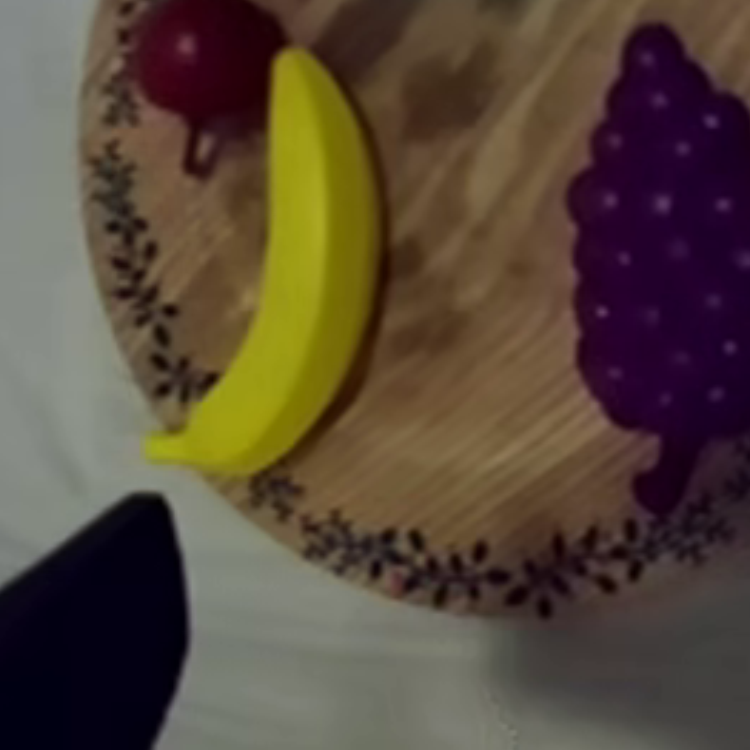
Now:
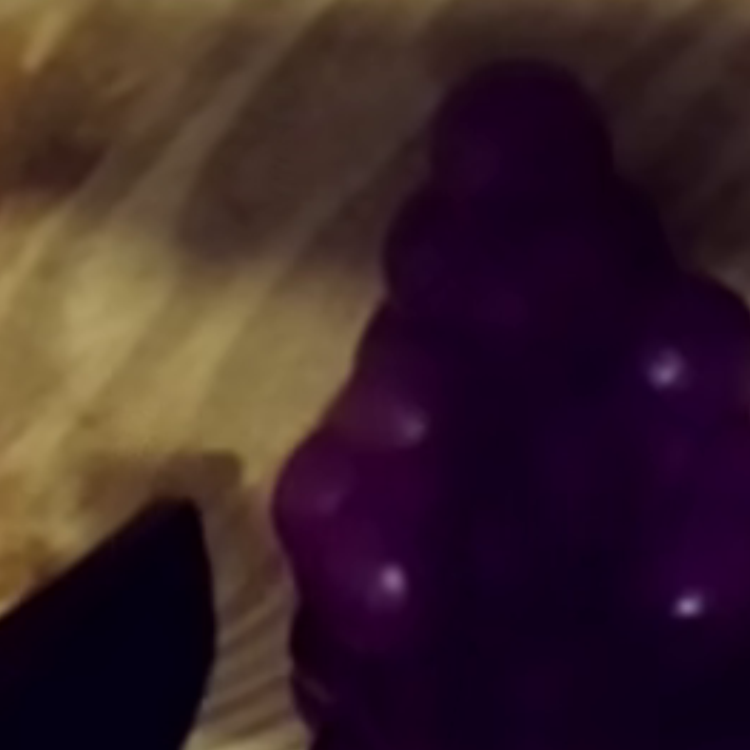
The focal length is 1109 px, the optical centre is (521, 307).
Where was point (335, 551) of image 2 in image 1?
[587, 184]
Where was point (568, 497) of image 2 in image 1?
[669, 150]
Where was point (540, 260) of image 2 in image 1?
[655, 77]
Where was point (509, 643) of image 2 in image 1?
[650, 202]
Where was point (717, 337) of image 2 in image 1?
[722, 101]
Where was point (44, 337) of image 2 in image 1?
[457, 194]
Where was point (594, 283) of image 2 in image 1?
[675, 84]
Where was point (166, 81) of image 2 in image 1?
[515, 71]
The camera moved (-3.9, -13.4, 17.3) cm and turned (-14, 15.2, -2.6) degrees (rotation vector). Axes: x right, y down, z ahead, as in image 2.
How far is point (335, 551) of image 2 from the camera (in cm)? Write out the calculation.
In image 1: (587, 184)
Lens distortion: small
Without the rotation = (587, 184) rotated by (14, -15.2, 2.6) degrees = (296, -114)
Shift in y = -114 − 551 = -665 px
Pixels from centre = -114 − 307 = -421 px
Depth = (focal length × move down − pixels from centre × move ahead) / shift = (1109 × (-13.4) − (-421) × 17.3) / (-665) = (-14860.6 − (-7283.3)) / (-665) = -7577.3 / (-665) = 11.4 cm
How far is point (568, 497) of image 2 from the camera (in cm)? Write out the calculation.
In image 1: (669, 150)
Lens distortion: small
Without the rotation = (669, 150) rotated by (14, -15.2, 2.6) degrees = (386, -143)
Shift in y = -143 − 497 = -640 px
Pixels from centre = -143 − 307 = -450 px
Depth = (focal length × move down − pixels from centre × move ahead) / shift = (1109 × (-13.4) − (-450) × 17.3) / (-640) = (-14860.6 − (-7785)) / (-640) = -7075.6 / (-640) = 11.1 cm
